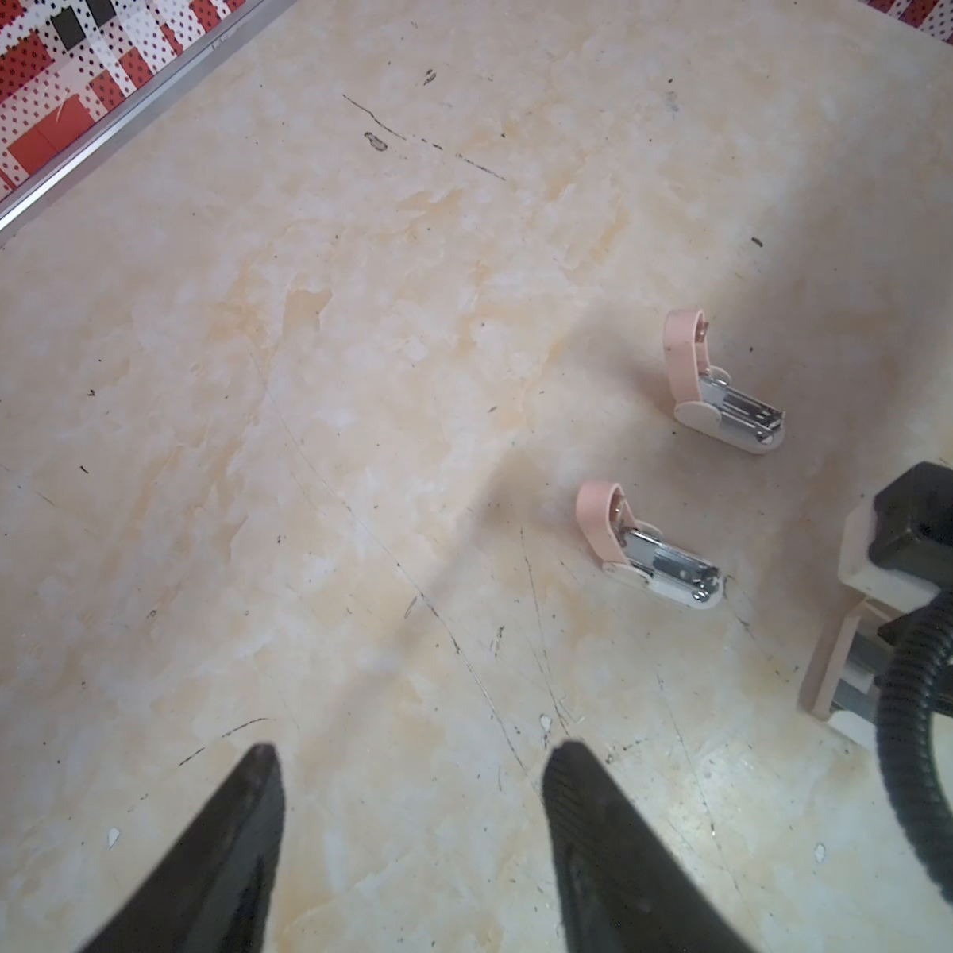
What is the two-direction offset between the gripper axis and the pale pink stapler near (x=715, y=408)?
179 mm to the right, then 25 mm down
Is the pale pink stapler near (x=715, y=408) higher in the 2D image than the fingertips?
yes
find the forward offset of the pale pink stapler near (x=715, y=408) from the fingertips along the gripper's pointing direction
235 mm
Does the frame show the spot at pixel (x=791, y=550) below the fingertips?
no
